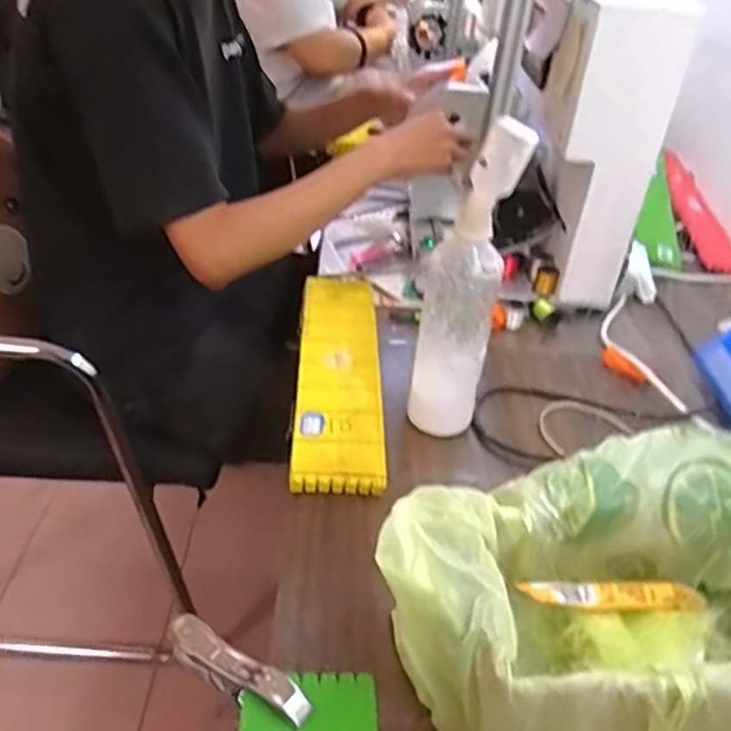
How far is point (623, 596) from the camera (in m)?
0.417
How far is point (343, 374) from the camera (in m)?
0.693
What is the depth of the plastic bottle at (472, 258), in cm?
57.6
